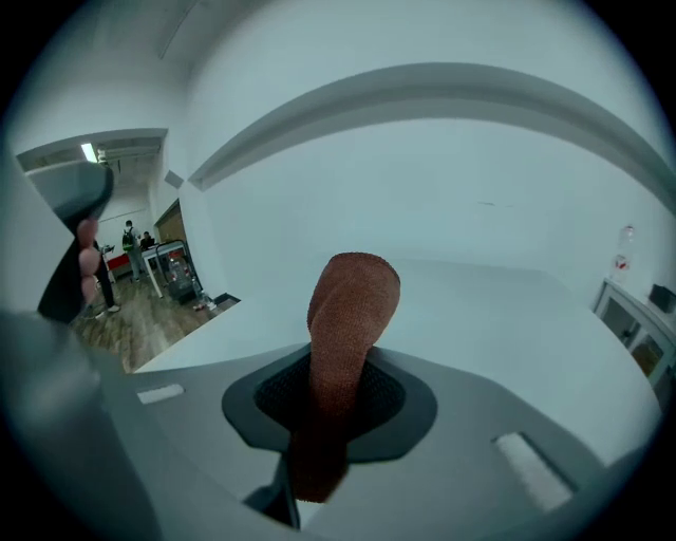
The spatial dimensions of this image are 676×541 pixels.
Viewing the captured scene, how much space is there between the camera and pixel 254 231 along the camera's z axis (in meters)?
1.06

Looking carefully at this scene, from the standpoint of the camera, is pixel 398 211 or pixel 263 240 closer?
pixel 398 211

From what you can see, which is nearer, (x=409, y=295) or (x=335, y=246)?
(x=409, y=295)

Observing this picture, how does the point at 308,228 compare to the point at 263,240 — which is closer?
the point at 308,228

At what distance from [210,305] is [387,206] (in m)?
2.25

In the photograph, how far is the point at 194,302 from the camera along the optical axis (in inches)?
71.40

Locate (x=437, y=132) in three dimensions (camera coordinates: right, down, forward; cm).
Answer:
(37.2, -50.2, 43.1)

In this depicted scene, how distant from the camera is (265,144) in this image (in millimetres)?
762

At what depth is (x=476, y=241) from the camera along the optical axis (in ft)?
1.67

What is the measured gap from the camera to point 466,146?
0.40m

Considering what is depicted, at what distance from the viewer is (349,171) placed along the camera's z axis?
2.093ft

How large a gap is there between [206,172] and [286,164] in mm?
990

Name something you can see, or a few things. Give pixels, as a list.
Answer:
- cloth (354,300)

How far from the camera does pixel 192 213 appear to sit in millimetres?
1209

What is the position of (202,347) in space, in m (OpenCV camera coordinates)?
(-0.269, 0.158, 0.240)

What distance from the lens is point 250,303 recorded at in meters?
0.38

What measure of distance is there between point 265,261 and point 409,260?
3.157 ft

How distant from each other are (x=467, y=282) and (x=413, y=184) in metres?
0.41
